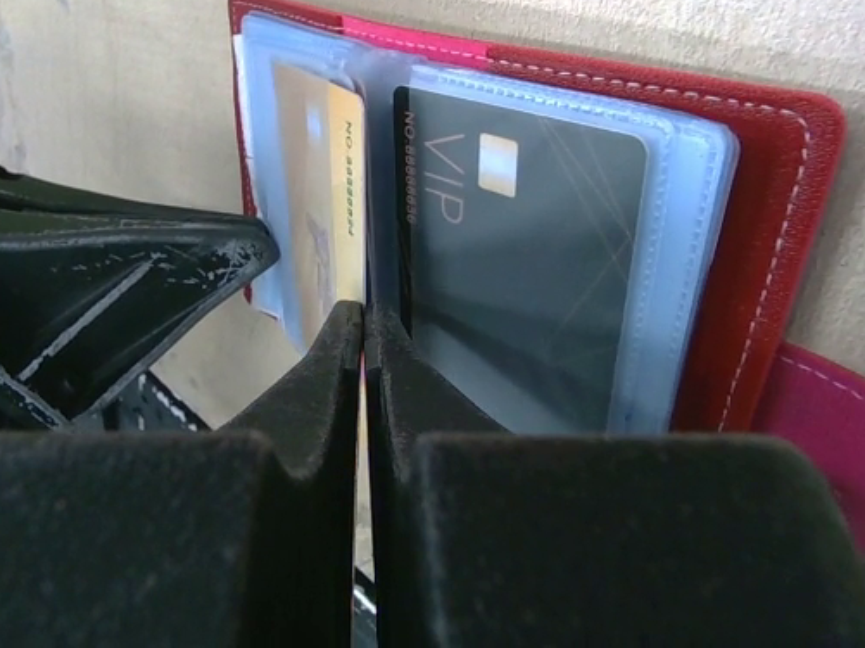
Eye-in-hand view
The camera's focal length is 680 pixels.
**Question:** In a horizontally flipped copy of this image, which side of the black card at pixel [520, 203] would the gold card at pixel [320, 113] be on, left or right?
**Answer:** right

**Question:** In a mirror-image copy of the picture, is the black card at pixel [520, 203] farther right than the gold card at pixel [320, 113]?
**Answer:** no

